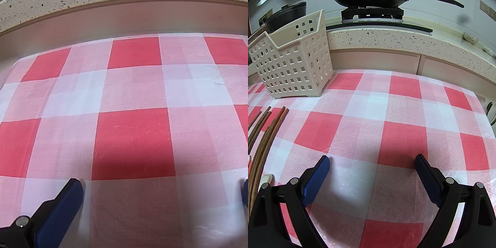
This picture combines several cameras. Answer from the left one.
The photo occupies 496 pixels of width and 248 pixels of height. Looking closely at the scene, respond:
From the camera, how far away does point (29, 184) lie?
129 millimetres

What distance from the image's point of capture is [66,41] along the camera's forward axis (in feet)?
0.776

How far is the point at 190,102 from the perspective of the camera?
15.0 centimetres

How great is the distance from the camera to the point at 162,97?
157 millimetres

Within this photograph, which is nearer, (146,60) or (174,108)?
(174,108)

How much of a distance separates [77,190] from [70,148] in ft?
0.129

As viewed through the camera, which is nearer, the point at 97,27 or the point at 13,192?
the point at 13,192

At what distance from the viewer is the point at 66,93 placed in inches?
7.11

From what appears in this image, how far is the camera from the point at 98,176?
125mm

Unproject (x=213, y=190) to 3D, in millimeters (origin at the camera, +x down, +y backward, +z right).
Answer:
(42, -105, 54)

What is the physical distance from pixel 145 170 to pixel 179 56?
130 mm

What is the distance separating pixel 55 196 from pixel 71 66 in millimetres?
143

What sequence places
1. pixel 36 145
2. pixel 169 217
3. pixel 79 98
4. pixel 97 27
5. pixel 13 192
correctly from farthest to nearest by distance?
pixel 97 27, pixel 79 98, pixel 36 145, pixel 13 192, pixel 169 217

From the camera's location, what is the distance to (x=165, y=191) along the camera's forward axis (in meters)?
0.111

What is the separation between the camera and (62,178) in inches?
5.04

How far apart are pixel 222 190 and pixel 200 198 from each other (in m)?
0.015

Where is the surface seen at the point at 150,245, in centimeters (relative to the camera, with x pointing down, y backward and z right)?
(6.9, -9.3, 1.2)

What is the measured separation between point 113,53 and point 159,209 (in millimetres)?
171

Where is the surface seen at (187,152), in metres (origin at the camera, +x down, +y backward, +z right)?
(0.019, -0.124, 0.043)

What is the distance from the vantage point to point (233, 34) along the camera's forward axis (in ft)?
0.684

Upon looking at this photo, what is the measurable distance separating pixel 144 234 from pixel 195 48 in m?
0.193

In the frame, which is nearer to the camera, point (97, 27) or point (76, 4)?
point (76, 4)

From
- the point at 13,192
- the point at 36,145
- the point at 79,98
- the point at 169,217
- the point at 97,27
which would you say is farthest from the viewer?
the point at 97,27
